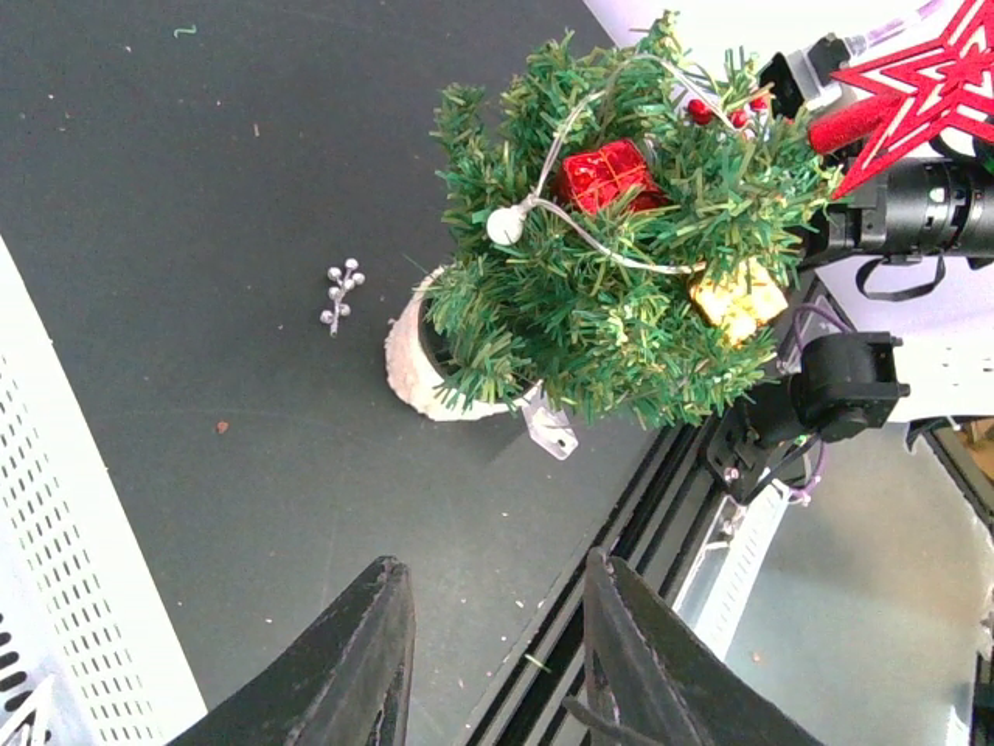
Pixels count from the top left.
If the image's left-right axis were kept as is, which side of the red star at 948,70 would the tiny silver berry sprig at 347,280 be on: left or right?
Answer: left
Swiping the tiny silver berry sprig at 347,280 toward the gripper: right or left, from the camera's view?
Answer: right
If they were matching objects, which would take up fewer pixels in this wrist-camera shot, the tiny silver berry sprig at 347,280 or the red star at 948,70?
Answer: the tiny silver berry sprig
If you packed items into a bag while scanning the picture left to right, would the red star at 948,70 go in after the red gift-box ornament at 598,177?
Answer: yes
From the camera's view, to which side is the gripper displaced from the gold gift-box ornament at 736,310, left or right?
Answer: left
In a Cartesian frame with y pointing up over the image, would subtracting the y of the tiny silver berry sprig at 347,280 from the y of the red star at 948,70 give a negative or positive number?
Answer: positive
